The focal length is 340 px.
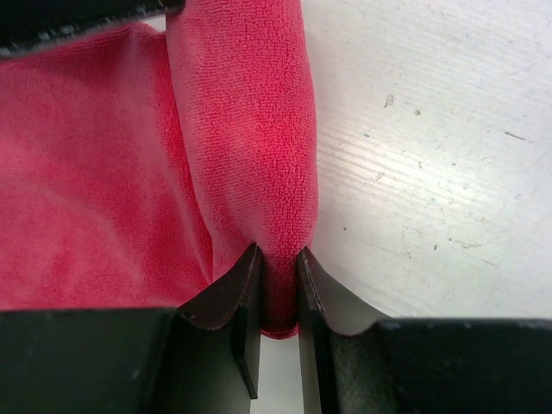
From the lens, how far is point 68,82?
0.172 m

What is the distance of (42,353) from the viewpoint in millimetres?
32

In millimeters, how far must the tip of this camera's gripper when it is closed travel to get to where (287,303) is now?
23

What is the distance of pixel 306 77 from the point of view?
5.49 inches

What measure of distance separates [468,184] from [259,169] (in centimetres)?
10.8

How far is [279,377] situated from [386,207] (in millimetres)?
106

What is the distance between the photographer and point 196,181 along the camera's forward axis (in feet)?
0.465

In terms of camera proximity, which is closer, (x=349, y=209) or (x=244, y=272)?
(x=244, y=272)

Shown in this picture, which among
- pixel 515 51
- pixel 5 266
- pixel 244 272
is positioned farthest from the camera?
pixel 5 266

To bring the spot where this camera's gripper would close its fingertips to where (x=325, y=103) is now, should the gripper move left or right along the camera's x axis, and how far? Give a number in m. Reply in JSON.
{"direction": "right", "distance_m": 0.023}

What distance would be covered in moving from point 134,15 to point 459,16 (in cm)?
14.9

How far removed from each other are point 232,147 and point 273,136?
0.017 m

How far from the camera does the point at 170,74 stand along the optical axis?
159 millimetres

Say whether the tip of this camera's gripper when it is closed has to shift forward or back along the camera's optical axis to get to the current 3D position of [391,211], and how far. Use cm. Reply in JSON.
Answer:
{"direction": "forward", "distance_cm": 2.2}

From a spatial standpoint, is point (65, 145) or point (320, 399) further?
point (65, 145)

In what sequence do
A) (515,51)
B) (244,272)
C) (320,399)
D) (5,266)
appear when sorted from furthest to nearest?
1. (5,266)
2. (515,51)
3. (244,272)
4. (320,399)

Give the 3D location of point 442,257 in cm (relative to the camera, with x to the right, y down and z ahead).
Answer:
(8.0, 2.3, 17.0)

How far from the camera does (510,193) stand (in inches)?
6.52

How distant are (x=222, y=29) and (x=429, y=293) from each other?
0.155 meters

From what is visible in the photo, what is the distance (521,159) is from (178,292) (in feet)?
0.602

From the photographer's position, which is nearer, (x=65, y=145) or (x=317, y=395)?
(x=317, y=395)

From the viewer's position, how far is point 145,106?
0.536ft

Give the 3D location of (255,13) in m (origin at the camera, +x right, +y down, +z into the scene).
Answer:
(-0.011, -0.077, 0.130)

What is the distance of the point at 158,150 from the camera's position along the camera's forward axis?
0.164m

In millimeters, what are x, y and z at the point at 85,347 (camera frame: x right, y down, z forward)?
(-19, 13, 32)

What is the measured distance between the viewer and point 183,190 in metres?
0.163

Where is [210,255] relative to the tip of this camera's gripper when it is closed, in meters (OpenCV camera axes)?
(-0.033, 0.003, 0.014)
